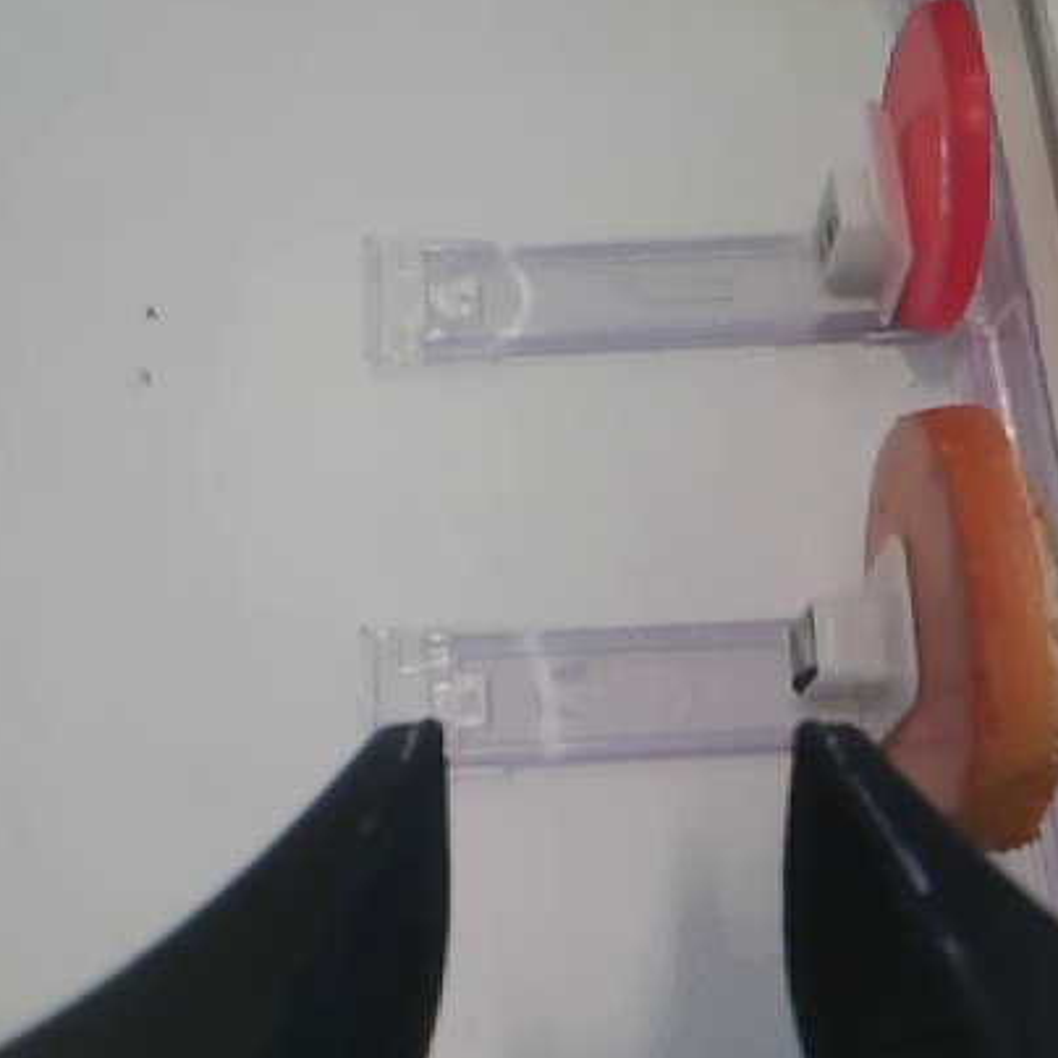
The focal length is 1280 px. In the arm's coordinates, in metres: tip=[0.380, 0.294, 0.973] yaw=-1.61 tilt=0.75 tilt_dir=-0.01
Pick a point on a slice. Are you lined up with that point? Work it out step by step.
Slice: at (983, 742)
Where the gripper would land, going straight down: (633, 895)
Error right in the picture ≈ 0.064 m
Error up in the picture ≈ 0.022 m
Picture right, in the arm's axes = (cos(yaw), sin(yaw)) = (cos(-1.61), sin(-1.61)) = (-0.039, -0.999)
Picture up, in the arm's axes = (-sin(yaw), cos(yaw)) = (0.999, -0.039)
Move = error right × picture right + error up × picture up = 0.064 × (-0.039, -0.999) + 0.022 × (0.999, -0.039) = (0.019, -0.065) m
New position = tip + move = (0.380, 0.294) + (0.019, -0.065) = (0.399, 0.229) m
Distance to move = √(0.019² + (-0.065)²) = 0.068 m
Lined up (within 0.02 m)? 0.068 ≥ 0.02, so no
